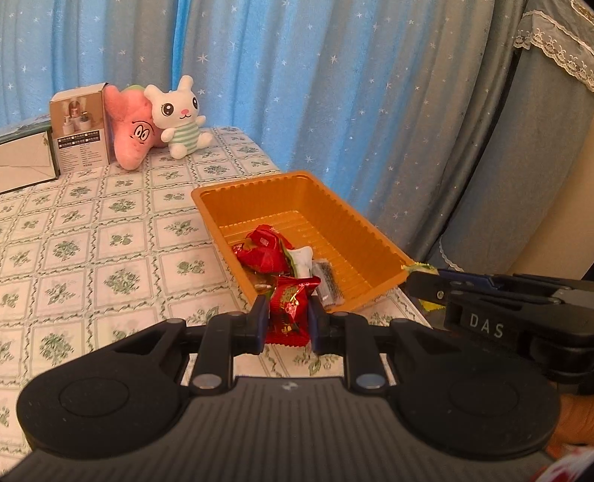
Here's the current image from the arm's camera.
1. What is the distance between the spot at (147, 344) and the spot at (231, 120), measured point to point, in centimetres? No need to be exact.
86 cm
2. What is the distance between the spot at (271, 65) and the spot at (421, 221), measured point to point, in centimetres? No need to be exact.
95 cm
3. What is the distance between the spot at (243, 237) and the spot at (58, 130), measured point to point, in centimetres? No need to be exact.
50 cm
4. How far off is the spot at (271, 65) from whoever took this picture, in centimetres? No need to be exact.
75 cm
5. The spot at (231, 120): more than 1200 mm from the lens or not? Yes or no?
no
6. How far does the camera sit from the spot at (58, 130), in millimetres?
408 mm
